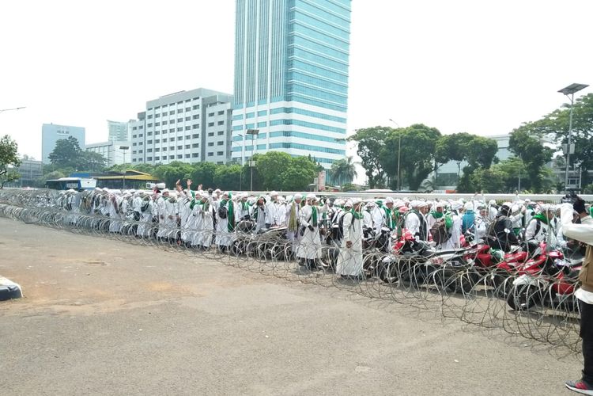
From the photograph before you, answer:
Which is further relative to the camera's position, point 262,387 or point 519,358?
point 519,358

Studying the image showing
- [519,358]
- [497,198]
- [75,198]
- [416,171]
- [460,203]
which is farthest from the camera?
[416,171]

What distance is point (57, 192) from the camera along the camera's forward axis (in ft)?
80.4

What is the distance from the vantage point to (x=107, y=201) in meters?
20.8

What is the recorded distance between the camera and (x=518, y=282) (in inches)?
254

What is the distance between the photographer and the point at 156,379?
4.53 meters

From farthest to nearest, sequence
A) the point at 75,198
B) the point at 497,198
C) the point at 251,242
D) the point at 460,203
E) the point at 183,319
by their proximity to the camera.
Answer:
the point at 75,198 > the point at 497,198 > the point at 460,203 > the point at 251,242 > the point at 183,319

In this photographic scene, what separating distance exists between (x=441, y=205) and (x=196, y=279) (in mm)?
6918

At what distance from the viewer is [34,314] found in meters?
6.80

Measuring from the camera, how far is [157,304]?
7.52 m

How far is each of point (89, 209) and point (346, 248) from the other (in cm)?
1588

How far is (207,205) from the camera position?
15.1 meters

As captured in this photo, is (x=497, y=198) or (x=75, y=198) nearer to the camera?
(x=497, y=198)

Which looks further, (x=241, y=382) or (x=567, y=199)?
(x=567, y=199)

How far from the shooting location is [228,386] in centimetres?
441

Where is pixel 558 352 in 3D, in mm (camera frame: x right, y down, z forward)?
(3157, 1852, 5691)

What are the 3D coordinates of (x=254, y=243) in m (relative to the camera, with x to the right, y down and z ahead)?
(-1.14, 1.22, 12.73)

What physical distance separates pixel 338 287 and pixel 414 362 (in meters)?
4.02

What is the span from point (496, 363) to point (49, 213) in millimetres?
20710

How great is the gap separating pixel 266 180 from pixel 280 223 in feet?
166

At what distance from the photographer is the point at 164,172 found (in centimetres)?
7706

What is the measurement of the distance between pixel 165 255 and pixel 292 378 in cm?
908

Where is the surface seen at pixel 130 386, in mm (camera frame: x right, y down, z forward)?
(-1524, 1735, 4348)
